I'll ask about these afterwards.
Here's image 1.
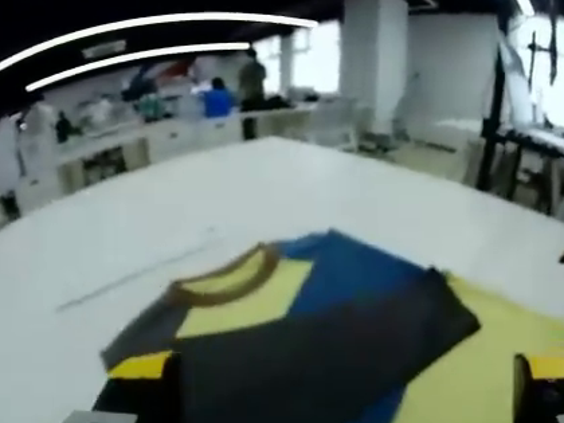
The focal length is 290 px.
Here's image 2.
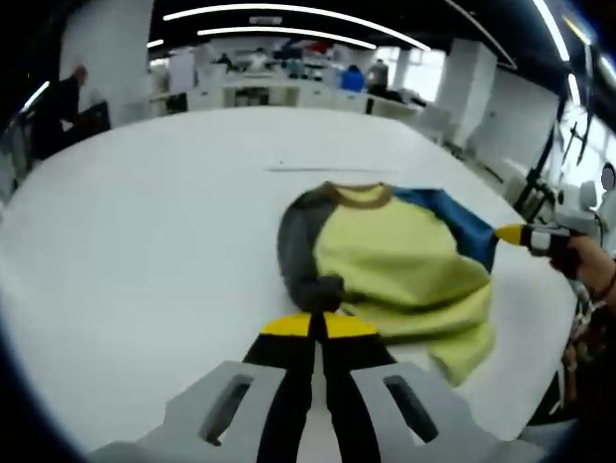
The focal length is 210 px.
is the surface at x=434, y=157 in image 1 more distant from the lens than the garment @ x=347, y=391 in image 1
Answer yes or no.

yes

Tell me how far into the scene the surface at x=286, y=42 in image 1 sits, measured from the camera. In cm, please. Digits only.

547

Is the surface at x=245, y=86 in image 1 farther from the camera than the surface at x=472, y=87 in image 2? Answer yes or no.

yes

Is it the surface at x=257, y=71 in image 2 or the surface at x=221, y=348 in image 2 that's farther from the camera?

surface at x=257, y=71 in image 2

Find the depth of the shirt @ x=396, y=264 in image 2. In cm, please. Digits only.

19

